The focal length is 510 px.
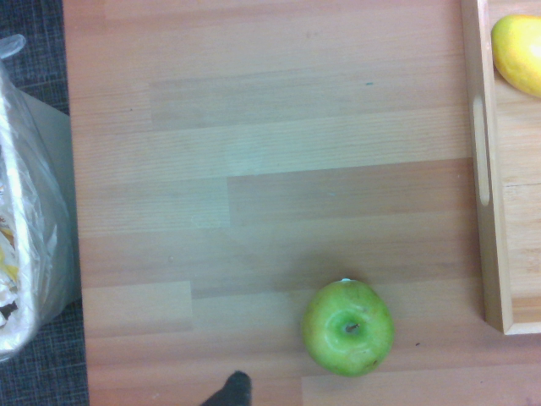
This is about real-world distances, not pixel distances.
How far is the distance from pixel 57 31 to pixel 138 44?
732 mm

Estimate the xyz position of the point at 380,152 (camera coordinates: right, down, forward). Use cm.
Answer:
(9.2, -3.8, 43.4)

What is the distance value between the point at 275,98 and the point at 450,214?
17.6 cm

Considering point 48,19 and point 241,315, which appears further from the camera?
point 48,19

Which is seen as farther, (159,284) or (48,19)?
(48,19)

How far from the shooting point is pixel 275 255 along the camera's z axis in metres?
0.43

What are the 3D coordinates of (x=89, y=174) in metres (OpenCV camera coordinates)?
(-0.157, -0.020, 0.444)

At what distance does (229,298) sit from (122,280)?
0.09 metres

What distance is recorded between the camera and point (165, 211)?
0.44m

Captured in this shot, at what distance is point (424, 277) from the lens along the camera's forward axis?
0.43m

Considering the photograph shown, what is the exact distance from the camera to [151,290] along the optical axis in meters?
0.44

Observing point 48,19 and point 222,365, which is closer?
point 222,365

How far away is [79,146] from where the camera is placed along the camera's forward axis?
0.45 meters

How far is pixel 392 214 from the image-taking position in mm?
431

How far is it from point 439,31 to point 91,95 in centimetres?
30.2

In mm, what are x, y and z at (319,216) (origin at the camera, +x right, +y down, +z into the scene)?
(41, 16, 434)

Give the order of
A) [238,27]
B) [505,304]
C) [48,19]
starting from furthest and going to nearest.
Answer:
[48,19], [238,27], [505,304]

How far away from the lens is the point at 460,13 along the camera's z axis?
0.44m

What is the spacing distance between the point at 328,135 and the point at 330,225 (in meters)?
0.08

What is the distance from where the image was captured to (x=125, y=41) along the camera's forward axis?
1.467 ft

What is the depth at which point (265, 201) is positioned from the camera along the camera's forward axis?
0.44m

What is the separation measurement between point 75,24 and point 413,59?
292 mm

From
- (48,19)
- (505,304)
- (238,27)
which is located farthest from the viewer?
(48,19)
